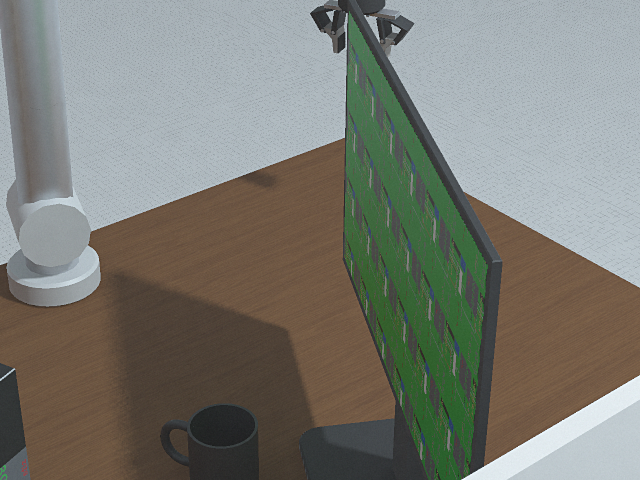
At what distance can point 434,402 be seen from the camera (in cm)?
117.1

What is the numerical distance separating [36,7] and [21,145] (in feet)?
0.59

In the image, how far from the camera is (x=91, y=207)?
3.62 m

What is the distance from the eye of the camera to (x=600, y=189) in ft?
12.22

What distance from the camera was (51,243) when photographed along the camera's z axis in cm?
166.0

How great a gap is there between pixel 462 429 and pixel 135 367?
1.998 feet

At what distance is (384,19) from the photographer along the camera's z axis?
168.4 centimetres

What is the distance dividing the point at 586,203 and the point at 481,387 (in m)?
2.71

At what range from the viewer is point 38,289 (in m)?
1.68

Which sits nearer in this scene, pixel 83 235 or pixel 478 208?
pixel 83 235

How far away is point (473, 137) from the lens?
13.092 feet

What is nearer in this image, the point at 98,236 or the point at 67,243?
the point at 67,243

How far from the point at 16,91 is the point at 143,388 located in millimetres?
377

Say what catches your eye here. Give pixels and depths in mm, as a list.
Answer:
- mug [220, 433]: 1423 mm

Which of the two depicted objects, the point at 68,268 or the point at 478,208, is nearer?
the point at 68,268

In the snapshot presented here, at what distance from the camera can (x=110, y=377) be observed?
1577 millimetres

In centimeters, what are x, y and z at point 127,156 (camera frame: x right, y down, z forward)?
(-55.4, -24.0, 387.2)

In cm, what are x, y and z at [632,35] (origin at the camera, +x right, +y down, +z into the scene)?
(108.3, -70.9, 466.4)
